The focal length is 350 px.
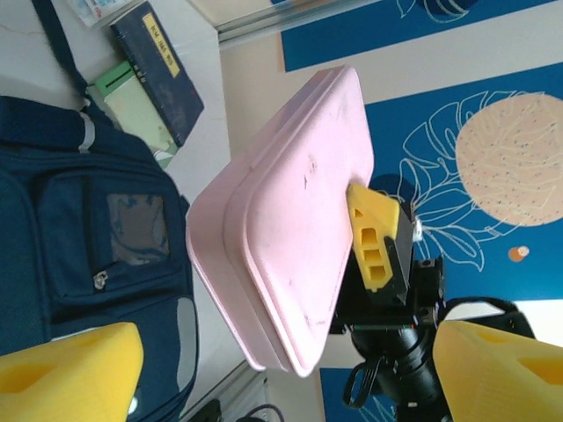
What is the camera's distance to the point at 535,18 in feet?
2.05

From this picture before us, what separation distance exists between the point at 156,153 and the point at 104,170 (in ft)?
0.51

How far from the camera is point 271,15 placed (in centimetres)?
76.6

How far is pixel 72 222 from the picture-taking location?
0.30m

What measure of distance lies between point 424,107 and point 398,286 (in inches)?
22.77

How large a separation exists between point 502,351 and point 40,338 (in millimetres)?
293

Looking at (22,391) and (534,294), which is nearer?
(22,391)

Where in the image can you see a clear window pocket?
(136, 229)

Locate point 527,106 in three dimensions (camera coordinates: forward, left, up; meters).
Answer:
(0.627, -0.449, 0.187)

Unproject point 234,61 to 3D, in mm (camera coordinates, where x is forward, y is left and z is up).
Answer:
(819, 114, 350)

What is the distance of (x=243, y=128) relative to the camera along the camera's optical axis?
31.82 inches

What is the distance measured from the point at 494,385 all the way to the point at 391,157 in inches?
26.57

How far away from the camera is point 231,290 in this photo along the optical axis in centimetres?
12.0

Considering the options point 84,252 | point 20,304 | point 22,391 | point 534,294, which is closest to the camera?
point 22,391

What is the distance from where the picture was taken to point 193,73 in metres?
0.65

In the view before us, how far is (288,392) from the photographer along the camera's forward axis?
2.503 feet

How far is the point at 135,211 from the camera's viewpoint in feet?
1.20

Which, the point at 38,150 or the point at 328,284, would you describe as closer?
the point at 328,284
